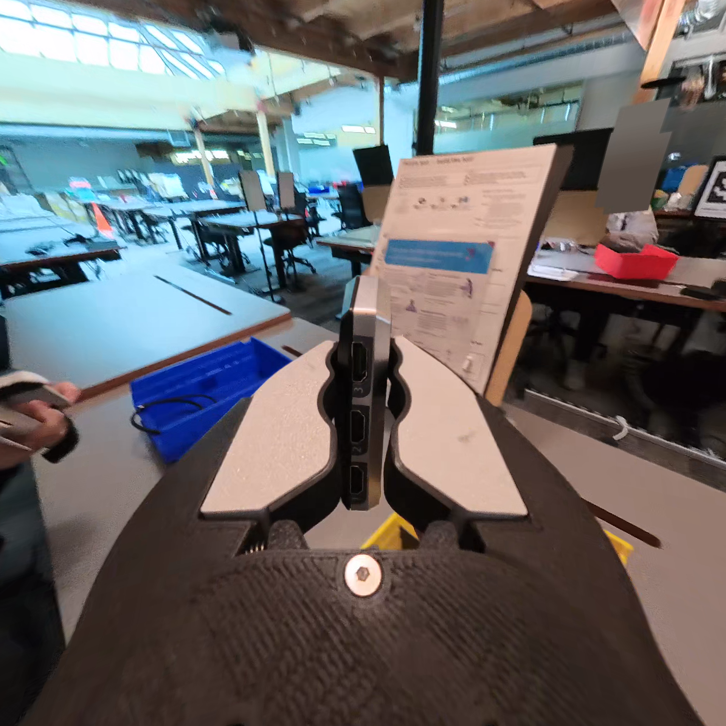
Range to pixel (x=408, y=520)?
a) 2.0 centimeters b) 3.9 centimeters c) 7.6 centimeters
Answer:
c
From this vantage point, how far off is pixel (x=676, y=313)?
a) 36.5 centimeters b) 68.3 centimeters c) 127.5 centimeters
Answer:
c
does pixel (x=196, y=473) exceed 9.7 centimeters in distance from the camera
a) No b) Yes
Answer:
a
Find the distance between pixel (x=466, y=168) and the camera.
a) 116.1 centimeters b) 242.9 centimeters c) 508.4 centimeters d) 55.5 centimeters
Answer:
d
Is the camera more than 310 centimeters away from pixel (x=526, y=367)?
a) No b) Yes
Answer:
a
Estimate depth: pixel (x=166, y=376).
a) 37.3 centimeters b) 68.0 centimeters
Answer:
b
